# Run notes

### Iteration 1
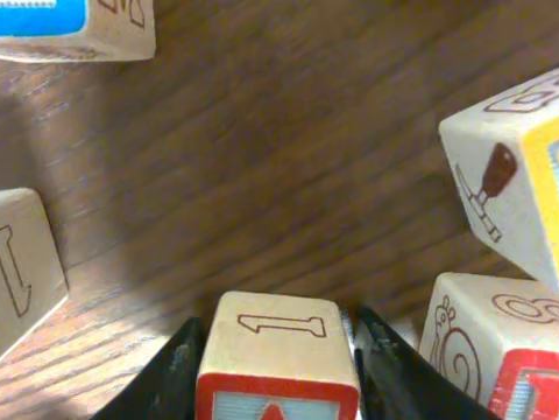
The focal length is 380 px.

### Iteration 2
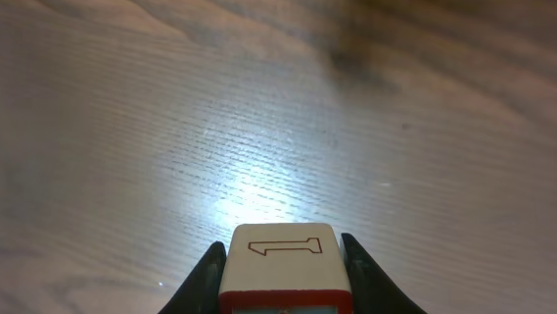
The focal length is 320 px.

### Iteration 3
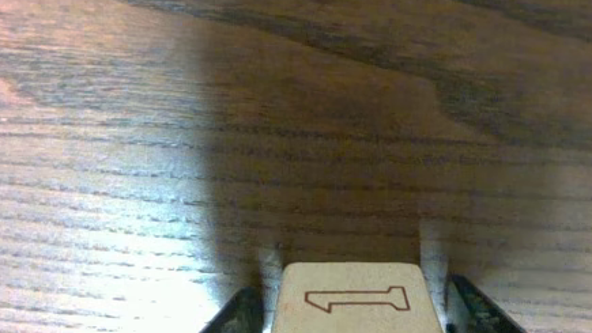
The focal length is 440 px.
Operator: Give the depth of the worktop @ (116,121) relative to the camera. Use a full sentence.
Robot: The distance between the lens and the worktop @ (116,121) is 3.5 in.
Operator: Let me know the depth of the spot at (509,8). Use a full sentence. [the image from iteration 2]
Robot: The spot at (509,8) has a depth from the camera of 5.8 in.
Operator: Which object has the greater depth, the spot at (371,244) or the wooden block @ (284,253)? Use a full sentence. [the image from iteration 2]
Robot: Between the spot at (371,244) and the wooden block @ (284,253), the greater distance from the camera belongs to the spot at (371,244).
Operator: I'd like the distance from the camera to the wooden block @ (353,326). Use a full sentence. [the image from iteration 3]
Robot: From where the picture was taken, the wooden block @ (353,326) is about 3.0 in away.
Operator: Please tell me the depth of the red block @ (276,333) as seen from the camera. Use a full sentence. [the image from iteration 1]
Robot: Seen from the camera, the red block @ (276,333) lies at a depth of 3.2 in.
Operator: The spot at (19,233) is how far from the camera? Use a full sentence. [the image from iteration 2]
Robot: The range from the camera to the spot at (19,233) is 9.5 in.
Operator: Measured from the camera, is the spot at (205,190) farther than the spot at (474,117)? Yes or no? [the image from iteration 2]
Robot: yes
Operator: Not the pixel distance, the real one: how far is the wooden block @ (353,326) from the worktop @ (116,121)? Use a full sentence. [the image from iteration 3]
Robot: Going straight from the wooden block @ (353,326) to the worktop @ (116,121) covers 2.3 in.
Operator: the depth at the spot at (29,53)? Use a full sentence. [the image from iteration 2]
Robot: The estimated depth of the spot at (29,53) from the camera is 7.4 in.
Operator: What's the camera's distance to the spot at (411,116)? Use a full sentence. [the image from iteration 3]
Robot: The z-distance from the camera to the spot at (411,116) is 3.3 in.
